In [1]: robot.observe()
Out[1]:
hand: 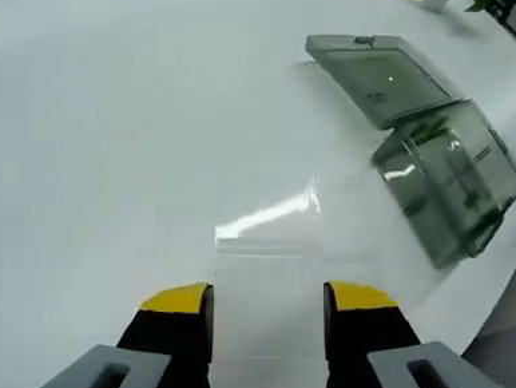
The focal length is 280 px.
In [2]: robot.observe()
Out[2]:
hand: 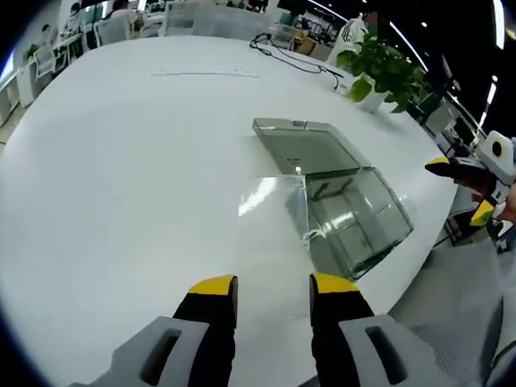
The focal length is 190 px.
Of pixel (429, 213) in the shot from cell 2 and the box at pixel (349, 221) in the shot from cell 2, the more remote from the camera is pixel (429, 213) in the shot from cell 2.
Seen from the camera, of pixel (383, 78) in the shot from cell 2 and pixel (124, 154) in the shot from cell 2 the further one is pixel (383, 78) in the shot from cell 2.
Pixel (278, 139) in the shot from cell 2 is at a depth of 9.8 inches.
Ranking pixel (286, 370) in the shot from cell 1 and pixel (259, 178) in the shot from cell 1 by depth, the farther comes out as pixel (259, 178) in the shot from cell 1.
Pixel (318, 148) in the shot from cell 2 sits 10.6 inches from the camera.
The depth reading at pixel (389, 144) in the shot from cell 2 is 18.1 inches.
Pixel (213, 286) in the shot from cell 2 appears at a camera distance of 3.5 inches.
